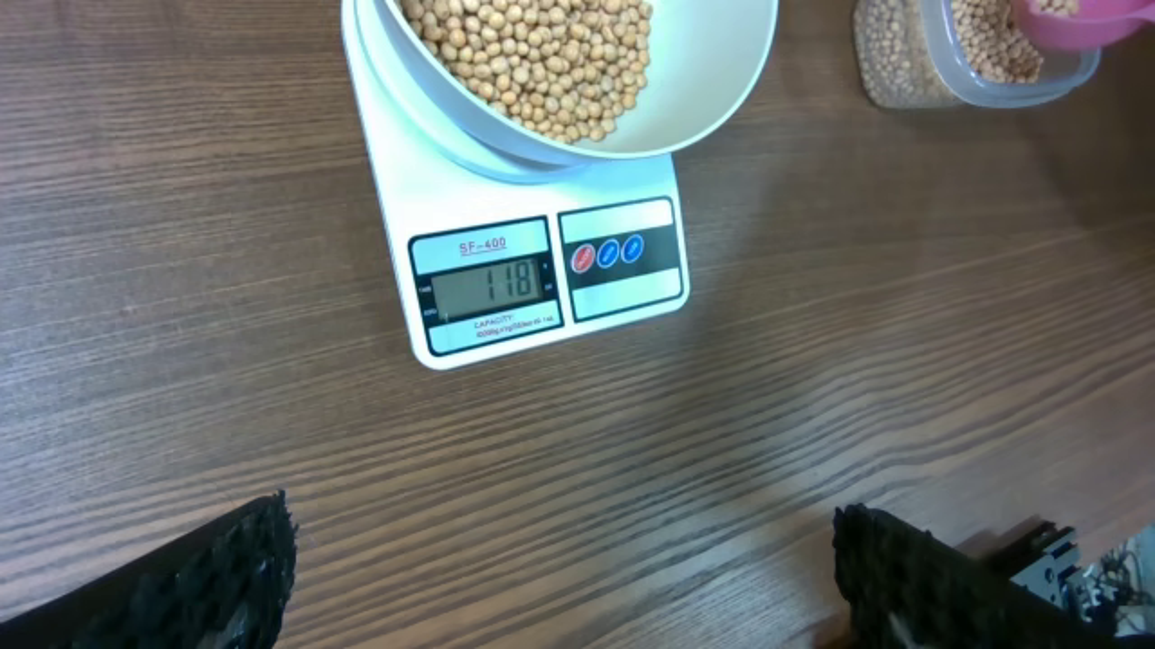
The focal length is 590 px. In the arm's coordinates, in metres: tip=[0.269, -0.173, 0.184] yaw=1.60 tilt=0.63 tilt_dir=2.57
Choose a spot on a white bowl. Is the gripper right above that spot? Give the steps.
White bowl: pixel (711, 36)
Spot straight below the gripper: (416, 416)
Error right in the image: about 0.115 m
Error up in the image: about 0.172 m
Image right, in the arm's axes = (cos(yaw), sin(yaw)) = (cos(1.60), sin(1.60)) = (-0.029, 1.000)
Image up, in the arm's axes = (-sin(yaw), cos(yaw)) = (-1.000, -0.029)
Move = error right * image right + error up * image up = 0.115 * (-0.029, 1.000) + 0.172 * (-1.000, -0.029) = (-0.175, 0.110) m
Target = tip + move = (0.269, -0.173) + (-0.175, 0.110) = (0.094, -0.063) m
Length of the move = sqrt((-0.175)^2 + 0.110^2) = 0.207 m
Lined up (within 0.02 m)? 0.207 >= 0.02, so no
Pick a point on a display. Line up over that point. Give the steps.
Display: pixel (502, 285)
Spot straight below the gripper: (416, 416)
Error right in the image: about 0.036 m
Error up in the image: about 0.062 m
Image right, in the arm's axes = (cos(yaw), sin(yaw)) = (cos(1.60), sin(1.60)) = (-0.029, 1.000)
Image up, in the arm's axes = (-sin(yaw), cos(yaw)) = (-1.000, -0.029)
Move = error right * image right + error up * image up = 0.036 * (-0.029, 1.000) + 0.062 * (-1.000, -0.029) = (-0.063, 0.034) m
Target = tip + move = (0.269, -0.173) + (-0.063, 0.034) = (0.206, -0.139) m
Length of the move = sqrt((-0.063)^2 + 0.034^2) = 0.072 m
Lined up to begin with (within 0.02 m)? 0.072 >= 0.02, so no
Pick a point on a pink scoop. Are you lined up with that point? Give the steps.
Pink scoop: pixel (1053, 27)
Spot straight below the gripper: (416, 416)
Error right in the image: about 0.345 m
Error up in the image: about 0.223 m
Image right, in the arm's axes = (cos(yaw), sin(yaw)) = (cos(1.60), sin(1.60)) = (-0.029, 1.000)
Image up, in the arm's axes = (-sin(yaw), cos(yaw)) = (-1.000, -0.029)
Move = error right * image right + error up * image up = 0.345 * (-0.029, 1.000) + 0.223 * (-1.000, -0.029) = (-0.233, 0.339) m
Target = tip + move = (0.269, -0.173) + (-0.233, 0.339) = (0.036, 0.166) m
Length of the move = sqrt((-0.233)^2 + 0.339^2) = 0.411 m
Lined up (within 0.02 m)? 0.411 >= 0.02, so no
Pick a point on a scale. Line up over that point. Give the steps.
Scale: pixel (538, 246)
Spot straight below the gripper: (416, 416)
Error right in the image: about 0.053 m
Error up in the image: about 0.082 m
Image right, in the arm's axes = (cos(yaw), sin(yaw)) = (cos(1.60), sin(1.60)) = (-0.029, 1.000)
Image up, in the arm's axes = (-sin(yaw), cos(yaw)) = (-1.000, -0.029)
Move = error right * image right + error up * image up = 0.053 * (-0.029, 1.000) + 0.082 * (-1.000, -0.029) = (-0.084, 0.051) m
Target = tip + move = (0.269, -0.173) + (-0.084, 0.051) = (0.185, -0.122) m
Length of the move = sqrt((-0.084)^2 + 0.051^2) = 0.098 m
Lined up to begin with (within 0.02 m)? 0.098 >= 0.02, so no
